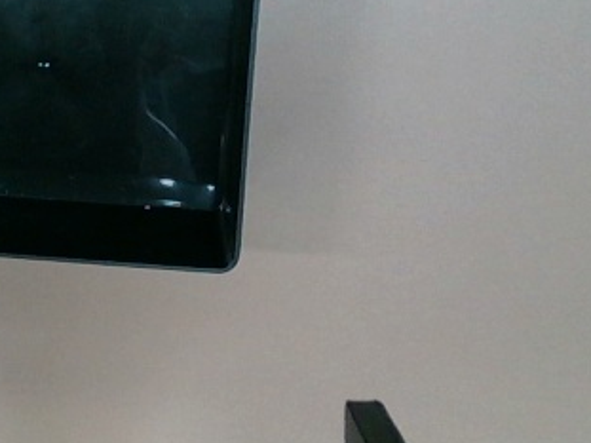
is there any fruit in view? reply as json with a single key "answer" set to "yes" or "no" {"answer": "no"}
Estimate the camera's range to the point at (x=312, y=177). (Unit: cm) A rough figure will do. 60
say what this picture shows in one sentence a shiny black tray-like container with a rounded corner sits at the upper left on a pale beige-grey surface, with the tip of a dark gripper finger poking in at the bottom.
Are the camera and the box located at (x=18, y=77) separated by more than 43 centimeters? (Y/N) Y
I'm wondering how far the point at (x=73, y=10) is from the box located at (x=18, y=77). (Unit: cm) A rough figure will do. 7
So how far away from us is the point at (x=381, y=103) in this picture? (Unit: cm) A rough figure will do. 59
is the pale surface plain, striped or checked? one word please plain
